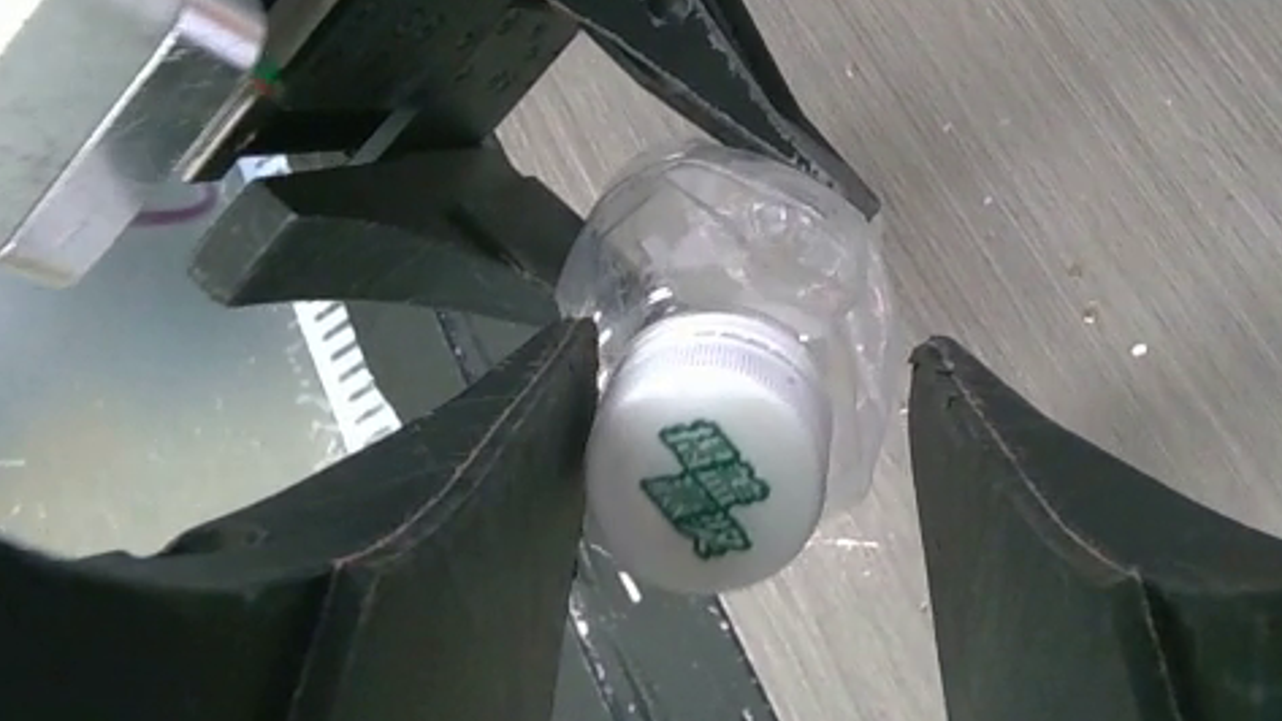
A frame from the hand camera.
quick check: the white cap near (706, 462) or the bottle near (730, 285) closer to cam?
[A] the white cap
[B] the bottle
A

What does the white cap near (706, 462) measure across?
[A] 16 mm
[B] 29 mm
B

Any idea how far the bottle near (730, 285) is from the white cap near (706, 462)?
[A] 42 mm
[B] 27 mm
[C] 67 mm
A

